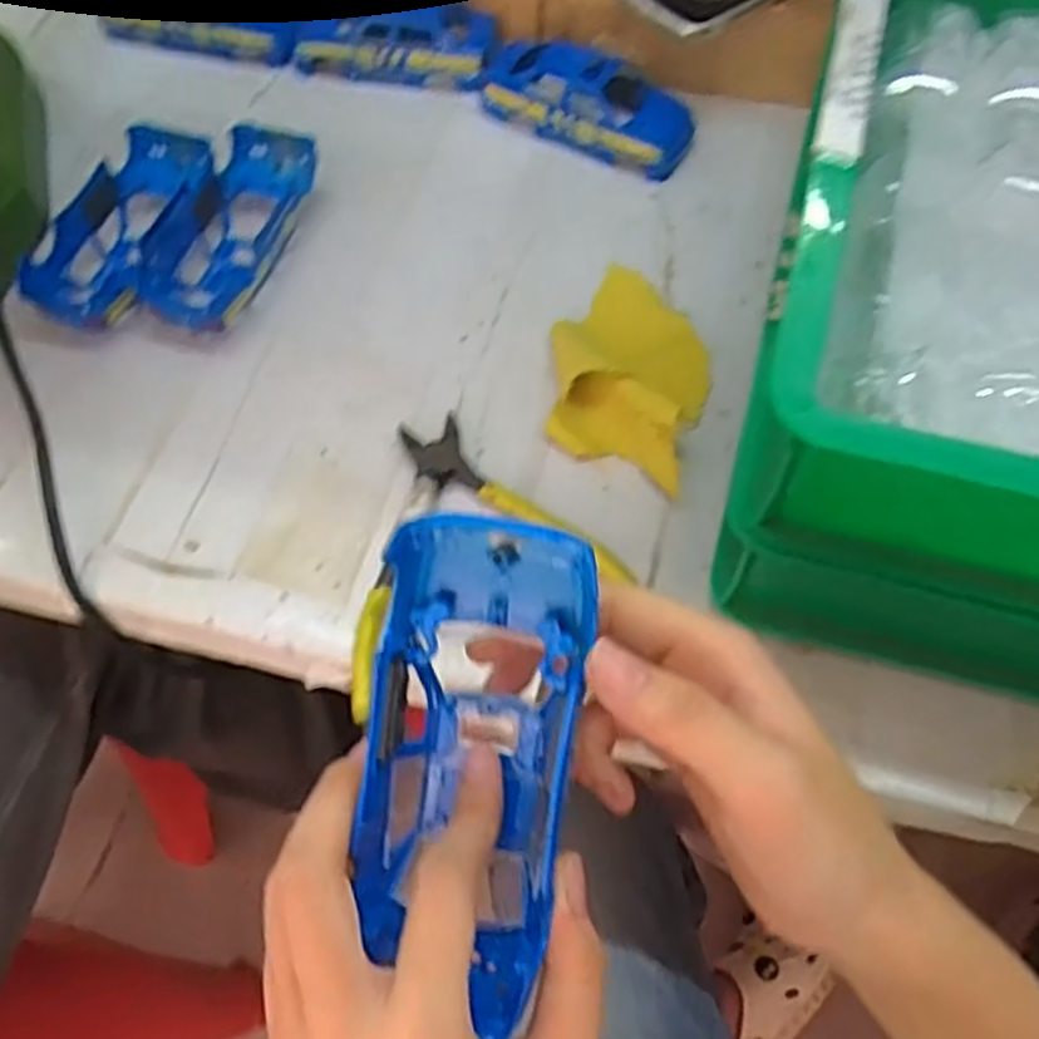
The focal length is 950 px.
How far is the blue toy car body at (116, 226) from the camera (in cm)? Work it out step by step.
Endpoints: (183, 133), (54, 318)
Real span ≈ 12.2 cm
Span in the image = √((183 − 54)² + (318 − 133)²) = 226 px
Depth = focal length × real span / span in the image = 950 × 12.2 / 226 = 51.3 cm
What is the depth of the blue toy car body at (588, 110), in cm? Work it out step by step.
Endpoints: (490, 64), (692, 143)
Real span ≈ 12.9 cm
Span in the image = √((692 − 490)² + (143 − 64)²) = 217 px
Depth = focal length × real span / span in the image = 950 × 12.9 / 217 = 56.5 cm
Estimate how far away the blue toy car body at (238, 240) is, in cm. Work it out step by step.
Endpoints: (290, 132), (170, 323)
Real span ≈ 12.0 cm
Span in the image = √((290 − 170)² + (323 − 132)²) = 226 px
Depth = focal length × real span / span in the image = 950 × 12.0 / 226 = 50.4 cm
